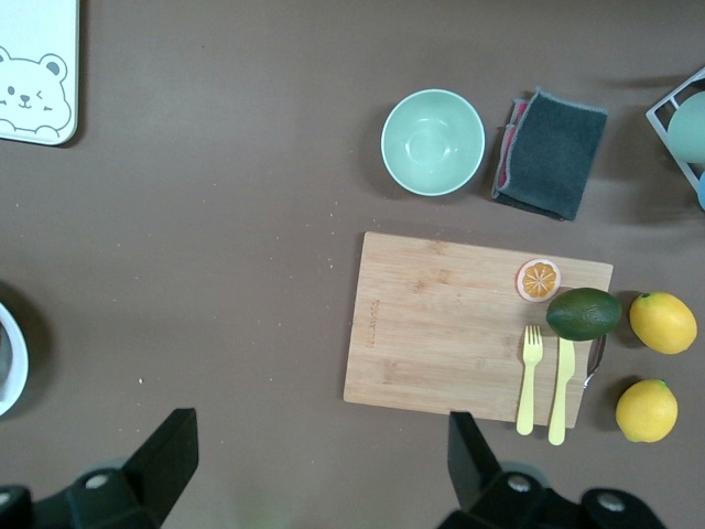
Question: For this image, determine the depth of the point at column 317, row 323. Report lengths in centimeters. Answer in JSON.
Answer: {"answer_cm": 59}

Question: What's the distance from my viewpoint to the point at column 296, row 205? Report lengths in centimeters. Answer in JSON.
Answer: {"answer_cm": 56}

Question: What's the depth to the point at column 348, row 228? Report lengths in centimeters. Answer in JSON.
Answer: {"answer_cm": 57}

Question: What's the z-distance of the point at column 530, row 230 from the camera? Report lengths in centimeters. Answer in JSON.
Answer: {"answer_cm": 56}

Question: How far would I have to move to get from the point at column 180, row 201 to the point at column 348, row 228 in a straight line? Report lengths in centimeters. Answer in JSON.
Answer: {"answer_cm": 23}

Question: What is the direct line distance between the point at column 220, row 198 and the point at column 296, row 205? Report lengths in centimeters. Answer in JSON.
Answer: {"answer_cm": 10}

